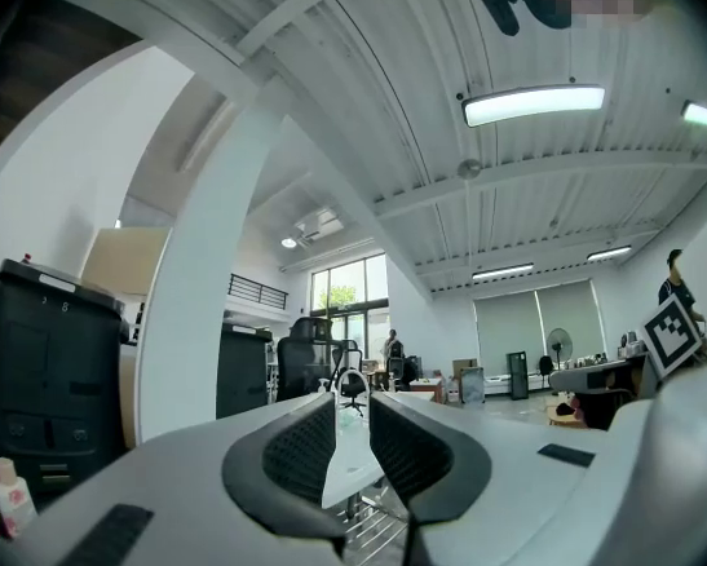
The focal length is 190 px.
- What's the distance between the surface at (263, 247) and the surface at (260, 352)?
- 6.96 metres
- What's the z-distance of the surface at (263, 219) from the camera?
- 6.85 metres
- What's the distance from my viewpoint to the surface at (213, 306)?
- 0.52 metres
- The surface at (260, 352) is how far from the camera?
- 0.98 metres
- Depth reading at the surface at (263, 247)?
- 7.05 metres
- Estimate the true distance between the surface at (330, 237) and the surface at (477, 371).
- 6.32 metres
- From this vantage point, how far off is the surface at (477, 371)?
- 3.81 metres
